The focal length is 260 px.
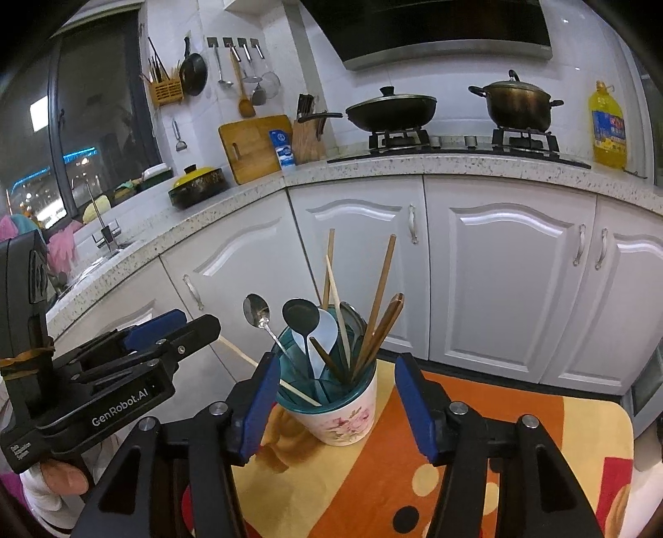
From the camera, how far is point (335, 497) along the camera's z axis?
226mm

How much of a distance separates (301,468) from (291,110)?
135.7 centimetres

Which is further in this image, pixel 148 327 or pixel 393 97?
pixel 393 97

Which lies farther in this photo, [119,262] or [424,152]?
[424,152]

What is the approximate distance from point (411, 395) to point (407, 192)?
59.1cm

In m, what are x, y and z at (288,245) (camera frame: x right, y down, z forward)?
(-0.153, -0.168, 0.851)

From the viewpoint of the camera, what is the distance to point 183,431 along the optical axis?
0.218 feet

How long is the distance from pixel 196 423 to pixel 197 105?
1299 millimetres

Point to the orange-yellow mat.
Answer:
(550,415)

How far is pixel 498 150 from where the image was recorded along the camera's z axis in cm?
50.1

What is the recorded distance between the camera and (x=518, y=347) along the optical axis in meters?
0.634

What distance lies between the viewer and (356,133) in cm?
107.3

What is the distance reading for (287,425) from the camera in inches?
12.89

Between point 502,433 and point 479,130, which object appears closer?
point 502,433

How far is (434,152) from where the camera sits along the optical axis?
51.3cm

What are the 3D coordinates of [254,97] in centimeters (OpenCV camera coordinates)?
(-35.7, -89.3, 85.8)

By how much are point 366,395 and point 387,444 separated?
0.340ft

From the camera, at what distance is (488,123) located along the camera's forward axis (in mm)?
722
